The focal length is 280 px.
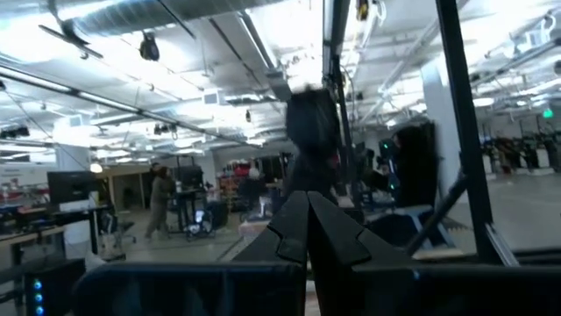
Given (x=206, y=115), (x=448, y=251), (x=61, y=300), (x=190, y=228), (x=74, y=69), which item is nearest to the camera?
(x=448, y=251)

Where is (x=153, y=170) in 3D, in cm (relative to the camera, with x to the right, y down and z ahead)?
(-237.8, 18.9, 522.9)

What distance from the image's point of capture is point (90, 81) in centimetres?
432.8

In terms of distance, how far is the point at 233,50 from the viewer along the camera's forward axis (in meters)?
4.177

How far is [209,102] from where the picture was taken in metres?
5.360

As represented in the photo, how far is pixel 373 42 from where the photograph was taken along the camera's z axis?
4347 mm

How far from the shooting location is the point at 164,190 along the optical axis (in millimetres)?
5123

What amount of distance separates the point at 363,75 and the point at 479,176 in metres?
4.521

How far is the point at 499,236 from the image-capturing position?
2.238ft

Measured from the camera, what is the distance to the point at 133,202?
5.055m

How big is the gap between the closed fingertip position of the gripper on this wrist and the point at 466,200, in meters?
0.803

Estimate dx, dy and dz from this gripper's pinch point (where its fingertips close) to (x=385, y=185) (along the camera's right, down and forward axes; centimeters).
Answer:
(86.4, 19.5, 230.2)

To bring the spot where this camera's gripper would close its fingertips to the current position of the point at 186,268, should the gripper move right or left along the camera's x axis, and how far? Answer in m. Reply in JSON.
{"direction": "left", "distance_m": 0.022}

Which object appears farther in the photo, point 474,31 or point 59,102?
point 59,102

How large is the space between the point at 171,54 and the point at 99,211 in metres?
2.471

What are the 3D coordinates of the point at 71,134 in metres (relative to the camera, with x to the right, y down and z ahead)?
(-3.658, -0.445, 4.868)

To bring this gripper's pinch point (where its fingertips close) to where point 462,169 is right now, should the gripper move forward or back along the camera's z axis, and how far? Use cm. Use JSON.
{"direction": "forward", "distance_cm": 60.8}

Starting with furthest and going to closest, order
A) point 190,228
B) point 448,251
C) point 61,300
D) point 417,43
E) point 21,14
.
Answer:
point 190,228
point 417,43
point 61,300
point 21,14
point 448,251

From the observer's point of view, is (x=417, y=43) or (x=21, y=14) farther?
(x=417, y=43)

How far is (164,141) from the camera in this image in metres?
5.523

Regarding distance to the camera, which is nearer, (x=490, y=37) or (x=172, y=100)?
(x=490, y=37)

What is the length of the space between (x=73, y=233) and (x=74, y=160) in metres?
1.654

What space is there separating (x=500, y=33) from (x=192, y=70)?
476.1cm

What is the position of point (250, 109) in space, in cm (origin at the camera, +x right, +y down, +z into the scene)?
(-63.4, -100.5, 559.3)

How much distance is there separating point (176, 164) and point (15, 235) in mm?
2637

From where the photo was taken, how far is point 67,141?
4.810 metres

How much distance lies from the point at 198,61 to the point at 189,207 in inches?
100.49
